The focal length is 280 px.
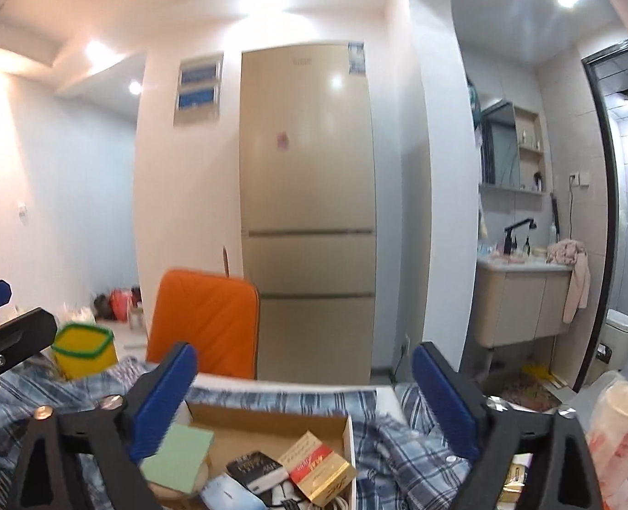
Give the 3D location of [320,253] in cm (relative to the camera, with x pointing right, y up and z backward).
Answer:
(2.3, 0.4, -106.2)

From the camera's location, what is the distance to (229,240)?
158.5 centimetres

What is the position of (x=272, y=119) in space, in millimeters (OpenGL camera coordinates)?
(-157, 527, -997)

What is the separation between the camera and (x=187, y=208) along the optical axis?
156.7 centimetres

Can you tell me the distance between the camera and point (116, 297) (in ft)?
7.69

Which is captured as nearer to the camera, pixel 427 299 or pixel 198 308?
pixel 198 308

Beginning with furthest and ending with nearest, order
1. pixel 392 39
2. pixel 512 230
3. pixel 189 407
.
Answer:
pixel 512 230 > pixel 392 39 > pixel 189 407

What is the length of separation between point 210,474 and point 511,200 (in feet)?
6.44

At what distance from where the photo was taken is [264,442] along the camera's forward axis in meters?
0.31

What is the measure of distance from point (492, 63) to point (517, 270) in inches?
58.41

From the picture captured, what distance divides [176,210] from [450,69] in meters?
1.70

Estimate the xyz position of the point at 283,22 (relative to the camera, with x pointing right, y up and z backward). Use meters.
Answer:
(-0.185, 1.534, -1.374)

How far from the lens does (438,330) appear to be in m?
1.16

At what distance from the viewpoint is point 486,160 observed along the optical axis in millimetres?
1435

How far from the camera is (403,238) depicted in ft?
4.97

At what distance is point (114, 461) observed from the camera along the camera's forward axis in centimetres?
3.8

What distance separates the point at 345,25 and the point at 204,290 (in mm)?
1821

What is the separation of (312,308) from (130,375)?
0.77 metres

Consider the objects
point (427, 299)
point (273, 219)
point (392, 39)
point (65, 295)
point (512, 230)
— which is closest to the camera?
point (273, 219)

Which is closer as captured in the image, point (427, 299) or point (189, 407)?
point (189, 407)

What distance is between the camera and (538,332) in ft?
3.76

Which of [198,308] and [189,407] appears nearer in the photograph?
[189,407]

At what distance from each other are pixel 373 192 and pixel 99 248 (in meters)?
3.01
